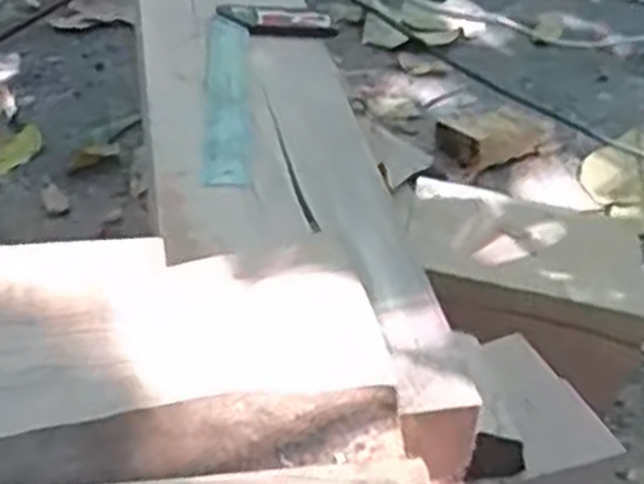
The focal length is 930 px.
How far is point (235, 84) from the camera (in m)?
0.805
